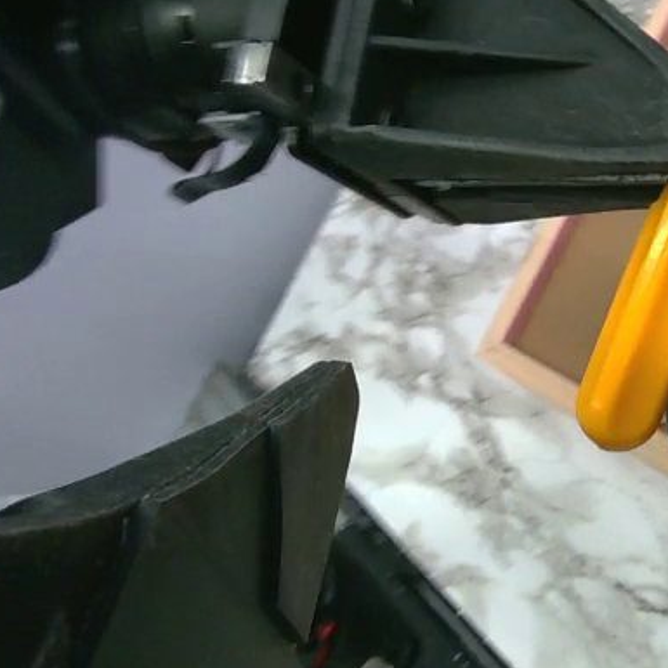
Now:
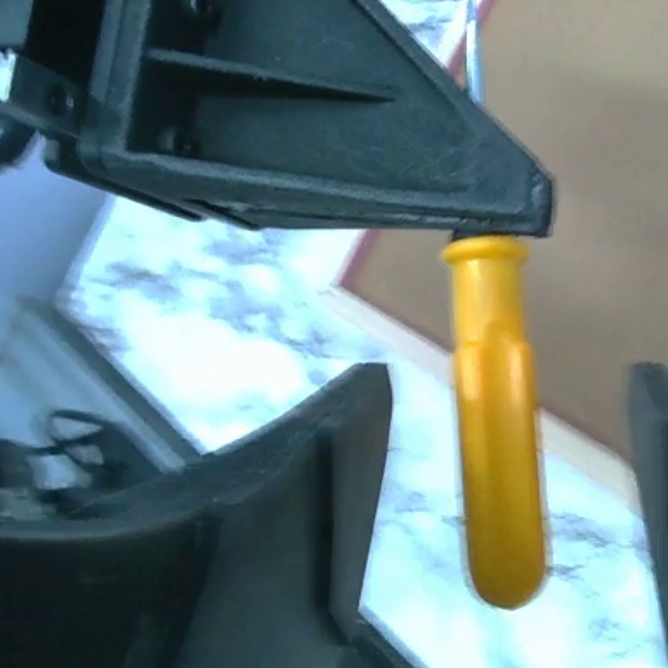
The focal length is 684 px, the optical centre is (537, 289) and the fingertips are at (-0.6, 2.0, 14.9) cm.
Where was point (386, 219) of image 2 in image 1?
[585, 184]
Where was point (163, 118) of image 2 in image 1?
[381, 99]
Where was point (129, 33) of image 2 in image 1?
[356, 26]
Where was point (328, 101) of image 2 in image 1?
[528, 72]
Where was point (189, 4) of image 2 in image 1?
out of view
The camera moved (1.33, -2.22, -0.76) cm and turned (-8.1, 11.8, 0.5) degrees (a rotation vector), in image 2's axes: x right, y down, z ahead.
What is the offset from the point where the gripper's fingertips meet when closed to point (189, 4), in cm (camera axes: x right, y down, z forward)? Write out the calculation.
In image 1: out of view, so can't triangulate
Depth by eye ≈ 13.9 cm
Right of the camera ≈ -7.2 cm
Down from the camera ≈ -5.9 cm
From the fingertips = (right, down, depth) - fingertips = (-7.2, -5.9, 13.9) - (-0.6, 2.0, 14.9) = (-6.6, -7.9, -1.0) cm
If I closed now, would that point be between the fingertips? no
